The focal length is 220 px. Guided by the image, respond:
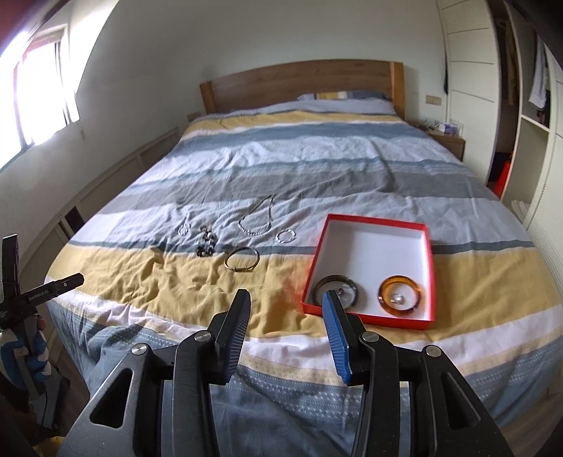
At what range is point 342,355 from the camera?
73 mm

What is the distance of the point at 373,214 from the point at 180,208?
1.823 ft

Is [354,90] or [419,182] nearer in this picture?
[419,182]

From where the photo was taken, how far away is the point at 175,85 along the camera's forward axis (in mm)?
1612

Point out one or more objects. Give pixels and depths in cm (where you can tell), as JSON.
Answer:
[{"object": "red box", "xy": [428, 268], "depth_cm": 31.4}, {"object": "dark bangle", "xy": [336, 287]}, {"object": "amber bangle", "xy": [399, 294]}]

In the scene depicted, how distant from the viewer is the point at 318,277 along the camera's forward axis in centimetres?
37.3

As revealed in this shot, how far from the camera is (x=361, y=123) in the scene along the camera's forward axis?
1148mm

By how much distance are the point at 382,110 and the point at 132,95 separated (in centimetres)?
212.6

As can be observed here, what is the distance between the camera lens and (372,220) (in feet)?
1.341

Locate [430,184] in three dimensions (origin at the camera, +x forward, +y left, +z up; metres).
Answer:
(0.528, -0.428, 0.164)

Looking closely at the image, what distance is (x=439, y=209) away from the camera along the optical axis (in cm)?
44.0

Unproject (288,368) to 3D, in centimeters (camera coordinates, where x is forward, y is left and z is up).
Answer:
(24.8, -0.2, -16.8)

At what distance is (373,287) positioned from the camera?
34.1cm

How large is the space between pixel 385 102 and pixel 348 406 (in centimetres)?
184.2

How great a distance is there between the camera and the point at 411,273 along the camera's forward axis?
0.342 metres

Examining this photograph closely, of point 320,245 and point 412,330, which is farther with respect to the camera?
point 320,245

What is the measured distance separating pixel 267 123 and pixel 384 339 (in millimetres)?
1529
